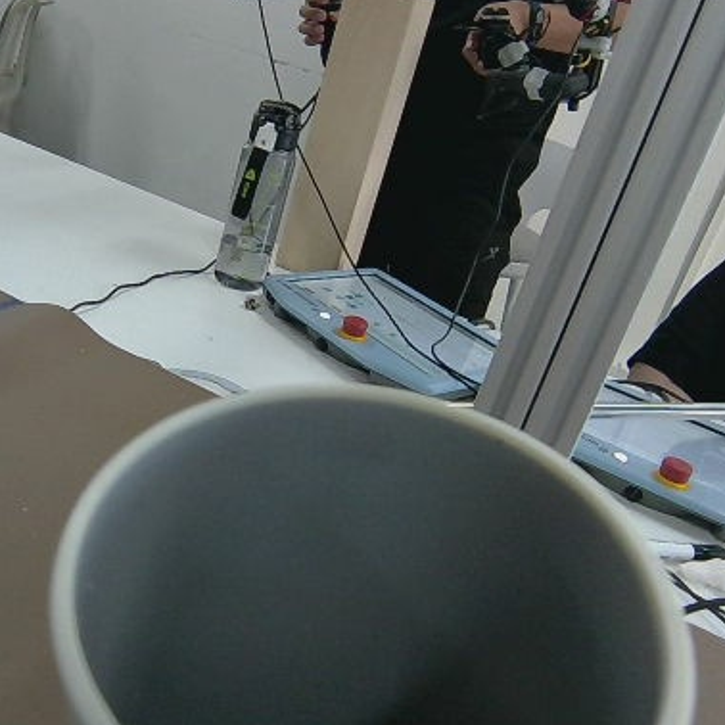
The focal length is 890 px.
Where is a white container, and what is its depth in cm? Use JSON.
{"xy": [340, 603], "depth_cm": 16.0}
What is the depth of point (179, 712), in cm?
15.8
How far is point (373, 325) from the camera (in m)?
1.06
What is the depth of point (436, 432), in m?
0.14
